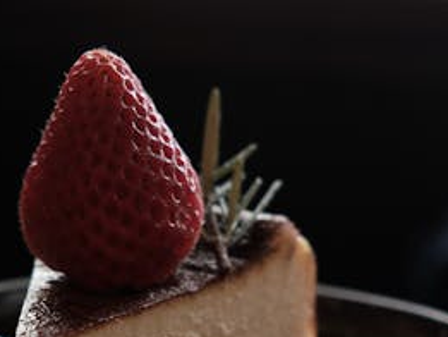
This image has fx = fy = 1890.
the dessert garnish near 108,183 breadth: 0.03 m
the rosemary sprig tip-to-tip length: 0.04 m
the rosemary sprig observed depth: 0.40 m
